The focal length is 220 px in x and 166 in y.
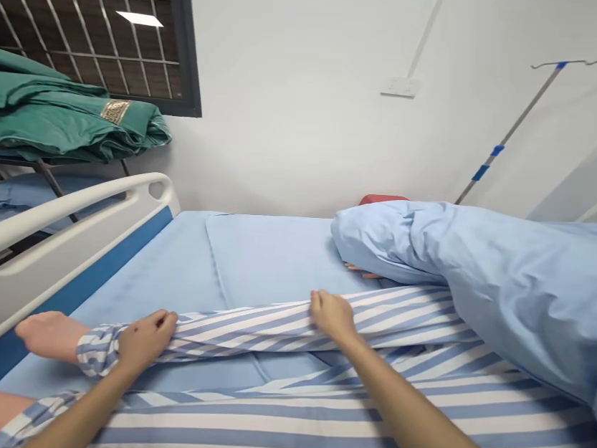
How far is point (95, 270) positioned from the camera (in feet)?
1.706

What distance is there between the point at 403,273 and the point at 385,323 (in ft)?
0.611

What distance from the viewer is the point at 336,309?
0.407 meters

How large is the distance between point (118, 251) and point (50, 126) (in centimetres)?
59.2

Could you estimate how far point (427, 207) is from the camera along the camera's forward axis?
610mm

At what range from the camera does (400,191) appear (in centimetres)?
138.0

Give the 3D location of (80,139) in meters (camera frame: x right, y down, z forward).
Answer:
(-0.750, -0.381, 0.704)

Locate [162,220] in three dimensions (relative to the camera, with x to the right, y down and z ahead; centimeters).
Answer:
(-52.1, -1.9, 81.4)

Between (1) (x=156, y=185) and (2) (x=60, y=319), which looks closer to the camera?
(2) (x=60, y=319)

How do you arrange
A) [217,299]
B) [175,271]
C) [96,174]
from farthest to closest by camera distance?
1. [96,174]
2. [175,271]
3. [217,299]

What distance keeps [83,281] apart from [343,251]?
0.683 m

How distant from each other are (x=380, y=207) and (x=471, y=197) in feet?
3.314

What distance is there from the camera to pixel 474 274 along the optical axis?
39.4 centimetres

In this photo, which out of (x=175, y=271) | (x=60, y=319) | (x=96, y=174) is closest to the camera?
(x=60, y=319)

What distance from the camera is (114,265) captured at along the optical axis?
59.0cm

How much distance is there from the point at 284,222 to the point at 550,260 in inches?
28.50

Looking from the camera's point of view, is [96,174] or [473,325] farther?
[96,174]

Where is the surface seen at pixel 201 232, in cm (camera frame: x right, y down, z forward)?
(-35.7, 4.0, 79.5)

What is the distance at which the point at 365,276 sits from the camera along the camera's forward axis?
700 millimetres

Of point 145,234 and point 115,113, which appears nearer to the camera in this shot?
point 145,234

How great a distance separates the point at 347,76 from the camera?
1049mm

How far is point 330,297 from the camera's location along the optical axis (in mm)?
433

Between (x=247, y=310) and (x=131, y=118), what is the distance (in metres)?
1.072
